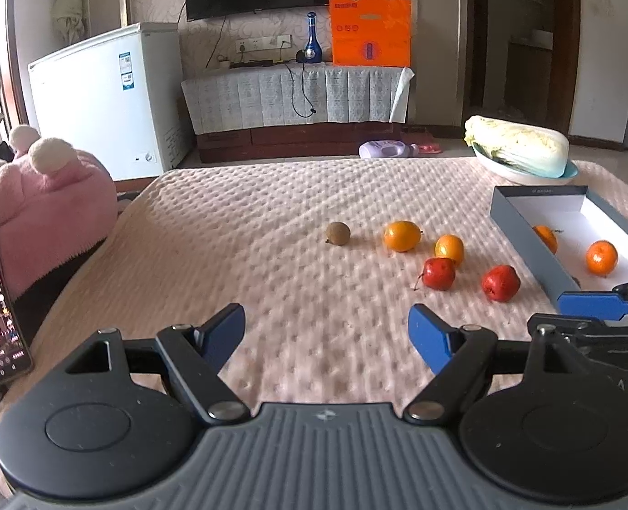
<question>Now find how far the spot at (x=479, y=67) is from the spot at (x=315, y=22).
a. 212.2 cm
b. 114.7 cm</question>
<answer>a</answer>
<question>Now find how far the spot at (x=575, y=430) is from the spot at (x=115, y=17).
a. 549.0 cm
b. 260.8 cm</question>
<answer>b</answer>
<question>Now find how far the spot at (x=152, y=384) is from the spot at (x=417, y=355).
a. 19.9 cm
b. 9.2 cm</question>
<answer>a</answer>
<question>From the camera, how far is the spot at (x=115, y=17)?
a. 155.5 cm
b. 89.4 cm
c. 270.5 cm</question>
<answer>a</answer>
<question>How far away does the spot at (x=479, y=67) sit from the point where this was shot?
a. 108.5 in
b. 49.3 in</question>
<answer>a</answer>
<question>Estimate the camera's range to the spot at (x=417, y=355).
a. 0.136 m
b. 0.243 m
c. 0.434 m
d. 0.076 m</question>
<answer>b</answer>
